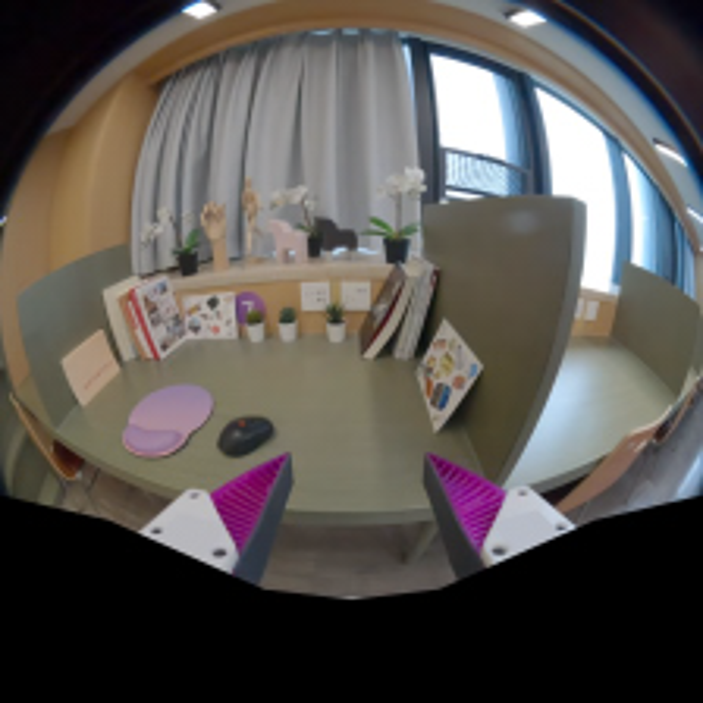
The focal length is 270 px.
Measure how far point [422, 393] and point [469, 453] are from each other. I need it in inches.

7.4 inches.

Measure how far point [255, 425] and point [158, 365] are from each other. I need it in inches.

19.6 inches.

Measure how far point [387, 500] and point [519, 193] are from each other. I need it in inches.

62.7 inches.

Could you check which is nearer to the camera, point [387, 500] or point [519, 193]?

Point [387, 500].

